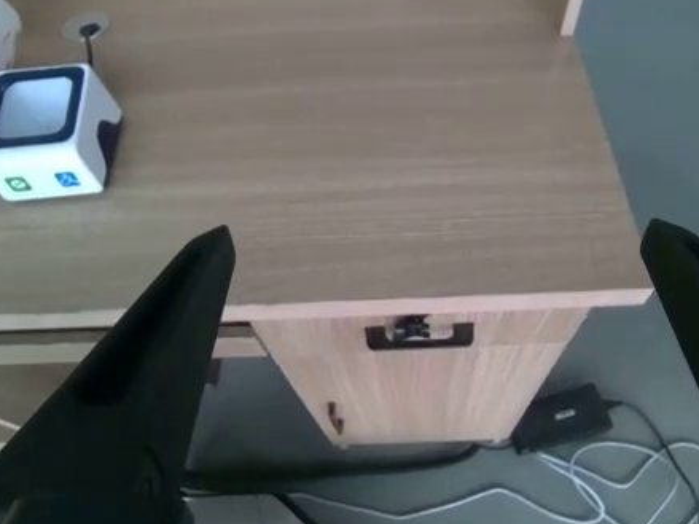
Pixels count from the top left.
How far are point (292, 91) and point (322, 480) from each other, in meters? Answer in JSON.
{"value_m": 0.762}
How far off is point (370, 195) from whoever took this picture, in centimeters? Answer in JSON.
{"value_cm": 48.2}
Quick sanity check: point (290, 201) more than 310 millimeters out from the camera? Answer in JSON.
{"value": true}
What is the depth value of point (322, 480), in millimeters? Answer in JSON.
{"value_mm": 1024}
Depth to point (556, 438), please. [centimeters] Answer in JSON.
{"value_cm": 101.9}
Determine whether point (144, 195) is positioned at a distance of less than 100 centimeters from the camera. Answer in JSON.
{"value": true}
